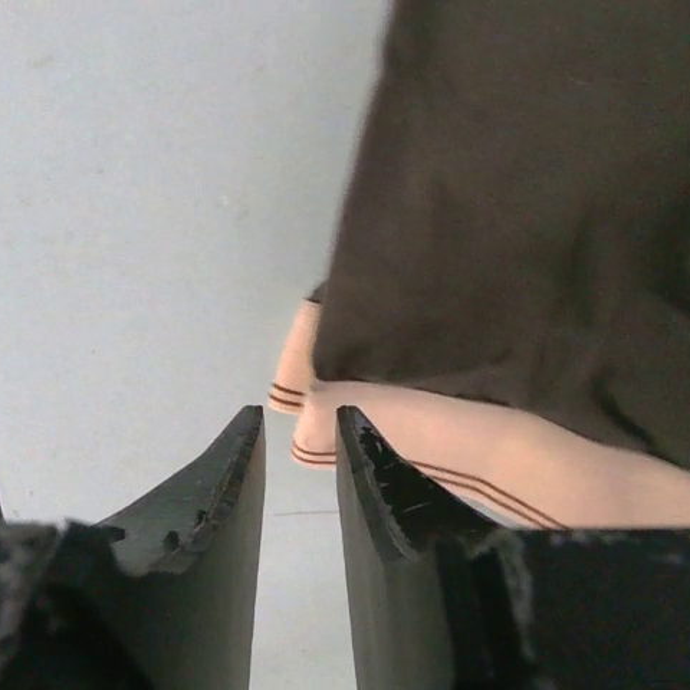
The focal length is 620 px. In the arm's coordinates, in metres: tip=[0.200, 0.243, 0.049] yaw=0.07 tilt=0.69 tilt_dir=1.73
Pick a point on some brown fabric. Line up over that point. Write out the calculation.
Brown fabric: pixel (621, 258)
Going straight down, the gripper lands at: (308, 387)
Gap right in the image: about 0.081 m
Gap up in the image: about 0.037 m
Image right, in the arm's axes = (cos(yaw), sin(yaw)) = (cos(0.07), sin(0.07)) = (0.998, 0.070)
Image up, in the arm's axes = (-sin(yaw), cos(yaw)) = (-0.070, 0.998)
Move = gap right * image right + gap up * image up = 0.081 * (0.998, 0.070) + 0.037 * (-0.070, 0.998) = (0.078, 0.043) m
Target = tip + move = (0.200, 0.243) + (0.078, 0.043) = (0.278, 0.286) m
Length of the move = sqrt(0.078^2 + 0.043^2) = 0.089 m
Already lined up (within 0.02 m)? 0.089 >= 0.02, so no
